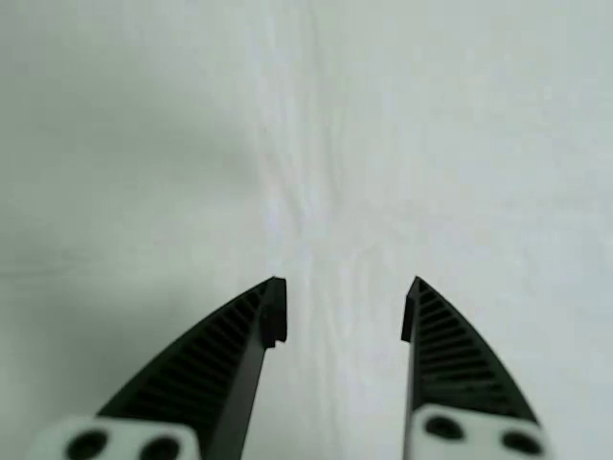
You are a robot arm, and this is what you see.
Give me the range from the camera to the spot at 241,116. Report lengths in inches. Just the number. 6.9
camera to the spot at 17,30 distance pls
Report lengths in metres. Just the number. 0.167
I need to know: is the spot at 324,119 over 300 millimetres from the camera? No
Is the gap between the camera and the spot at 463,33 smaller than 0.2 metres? Yes
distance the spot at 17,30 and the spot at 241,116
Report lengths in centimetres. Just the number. 9.2
